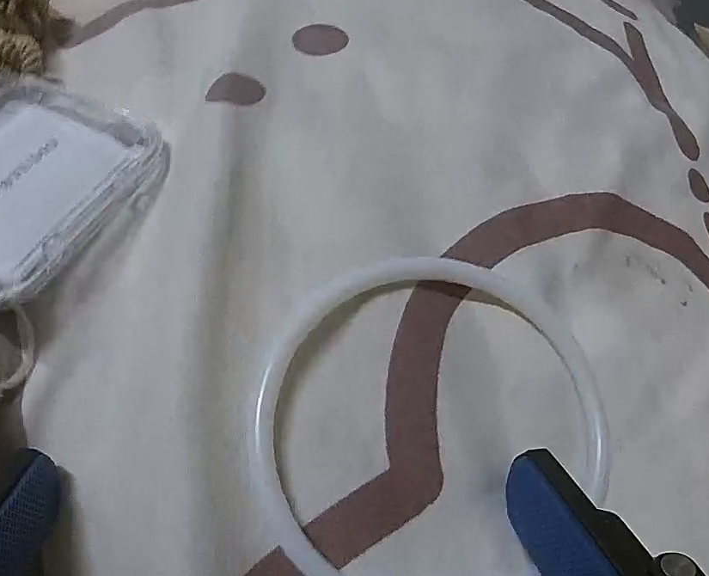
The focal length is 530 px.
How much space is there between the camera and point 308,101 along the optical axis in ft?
0.500

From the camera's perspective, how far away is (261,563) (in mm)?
91

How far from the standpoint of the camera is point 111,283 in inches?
4.66

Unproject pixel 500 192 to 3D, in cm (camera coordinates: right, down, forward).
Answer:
(4.0, -2.6, 14.0)

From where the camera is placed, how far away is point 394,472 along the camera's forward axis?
0.102 m

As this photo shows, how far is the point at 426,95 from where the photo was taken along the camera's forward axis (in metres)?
0.158

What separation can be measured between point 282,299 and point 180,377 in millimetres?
29

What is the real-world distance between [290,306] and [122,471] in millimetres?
52

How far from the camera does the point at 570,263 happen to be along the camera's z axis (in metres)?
0.131

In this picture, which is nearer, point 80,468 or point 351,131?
point 80,468

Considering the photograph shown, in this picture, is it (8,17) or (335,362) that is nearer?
(335,362)

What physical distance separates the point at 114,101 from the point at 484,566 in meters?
0.165

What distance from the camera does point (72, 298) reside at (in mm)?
116

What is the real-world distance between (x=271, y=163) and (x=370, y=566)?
0.102 meters

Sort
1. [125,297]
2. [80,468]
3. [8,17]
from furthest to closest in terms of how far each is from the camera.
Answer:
[8,17]
[125,297]
[80,468]

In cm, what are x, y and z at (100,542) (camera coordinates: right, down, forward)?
(-5.0, 5.2, 8.9)

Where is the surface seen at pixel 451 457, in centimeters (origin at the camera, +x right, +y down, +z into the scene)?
(2.1, 3.5, 10.5)

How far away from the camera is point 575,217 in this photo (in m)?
0.139

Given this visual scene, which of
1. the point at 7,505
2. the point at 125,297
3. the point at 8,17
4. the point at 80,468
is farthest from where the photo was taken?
the point at 8,17

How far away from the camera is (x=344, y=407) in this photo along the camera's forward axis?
0.354 feet

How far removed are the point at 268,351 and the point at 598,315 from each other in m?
0.082

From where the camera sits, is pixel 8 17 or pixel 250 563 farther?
pixel 8 17

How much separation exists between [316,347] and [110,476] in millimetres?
52
